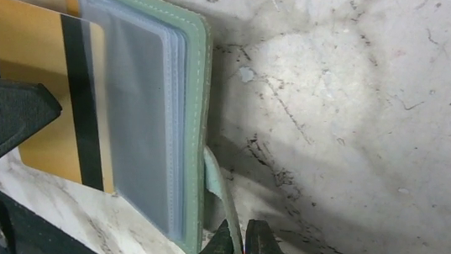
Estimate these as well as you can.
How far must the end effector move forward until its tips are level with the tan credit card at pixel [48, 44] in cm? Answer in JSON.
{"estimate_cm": 5.7}
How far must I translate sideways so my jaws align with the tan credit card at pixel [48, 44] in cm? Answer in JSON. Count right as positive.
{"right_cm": -8.0}
